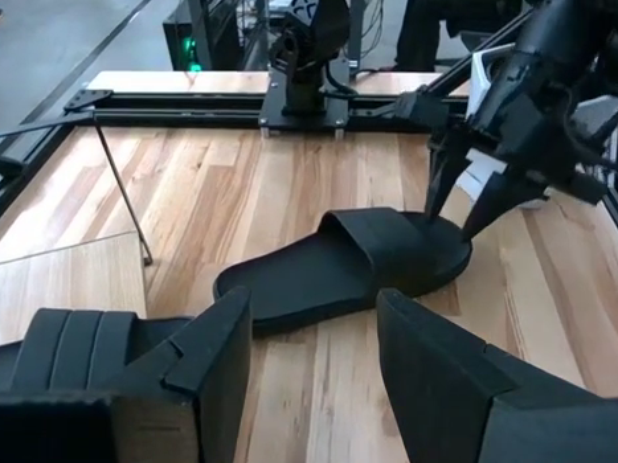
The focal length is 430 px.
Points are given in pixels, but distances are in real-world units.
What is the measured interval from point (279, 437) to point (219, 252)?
0.694 feet

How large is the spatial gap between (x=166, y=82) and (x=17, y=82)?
2654 millimetres

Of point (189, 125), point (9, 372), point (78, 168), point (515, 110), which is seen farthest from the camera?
point (189, 125)

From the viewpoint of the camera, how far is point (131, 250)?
41.5 centimetres

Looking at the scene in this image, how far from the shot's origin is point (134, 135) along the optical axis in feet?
2.110

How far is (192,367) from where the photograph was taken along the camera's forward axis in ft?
0.213

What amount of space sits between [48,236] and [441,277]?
0.446m

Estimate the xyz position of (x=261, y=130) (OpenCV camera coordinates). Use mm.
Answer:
(-70, -148, 625)

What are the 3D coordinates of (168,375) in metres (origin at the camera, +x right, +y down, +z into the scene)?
(-0.021, 0.021, 0.062)

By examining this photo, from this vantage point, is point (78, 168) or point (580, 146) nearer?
point (580, 146)

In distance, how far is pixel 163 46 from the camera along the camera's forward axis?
299.1 cm

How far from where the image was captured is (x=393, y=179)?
1.829 feet

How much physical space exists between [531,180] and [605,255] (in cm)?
17.9

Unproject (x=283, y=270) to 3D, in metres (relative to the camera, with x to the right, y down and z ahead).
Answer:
(-0.025, 0.038, 0.416)

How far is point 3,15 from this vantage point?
11.716ft

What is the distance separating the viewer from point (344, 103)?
63.5 centimetres

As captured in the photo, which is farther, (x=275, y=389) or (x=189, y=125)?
(x=189, y=125)

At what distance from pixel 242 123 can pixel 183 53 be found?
1.633 metres

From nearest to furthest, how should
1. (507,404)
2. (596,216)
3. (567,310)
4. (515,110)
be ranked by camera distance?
(507,404) → (515,110) → (567,310) → (596,216)

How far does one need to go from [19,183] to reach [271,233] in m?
0.359

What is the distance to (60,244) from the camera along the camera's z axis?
483 mm

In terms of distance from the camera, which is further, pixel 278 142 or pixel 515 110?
pixel 278 142

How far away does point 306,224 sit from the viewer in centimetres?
50.2
